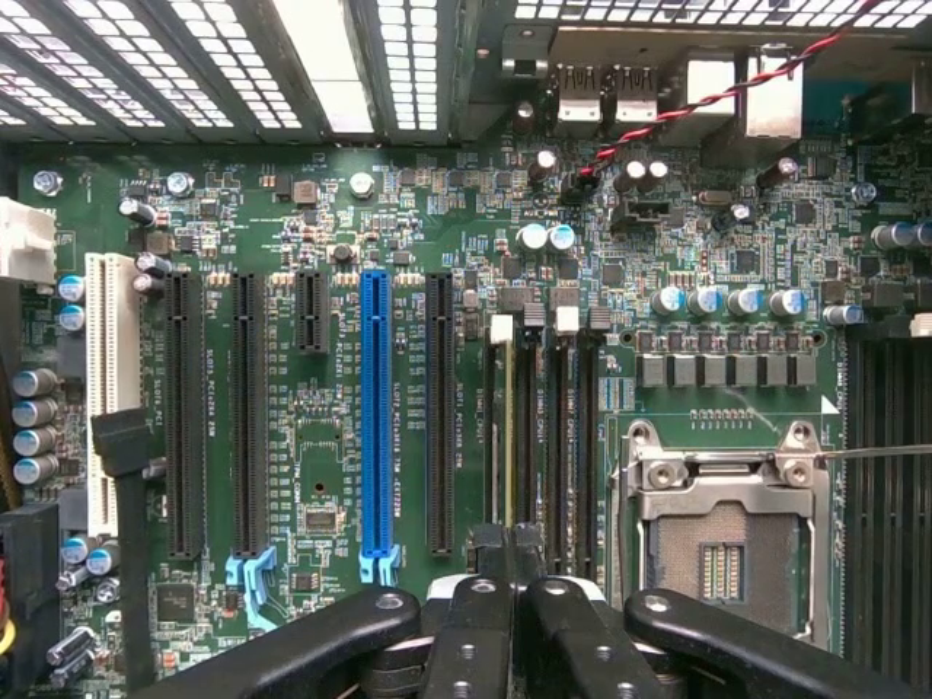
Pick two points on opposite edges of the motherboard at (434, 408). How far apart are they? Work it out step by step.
True span ≈ 27.1 cm
Edge pixels: (34, 423), (845, 393)
Span in pixels = √((845 - 34)² + (423 - 393)²) = 812 px
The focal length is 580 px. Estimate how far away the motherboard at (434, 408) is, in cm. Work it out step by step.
Distance = focal length × true span / span in pixels = 580 × 27.1 / 812 = 19.4 cm
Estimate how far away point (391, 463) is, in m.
0.190
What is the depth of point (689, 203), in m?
0.196
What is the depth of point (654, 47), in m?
0.164
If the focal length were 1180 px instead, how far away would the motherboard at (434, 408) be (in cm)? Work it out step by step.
Distance = focal length × true span / span in pixels = 1180 × 27.1 / 812 = 39.4 cm
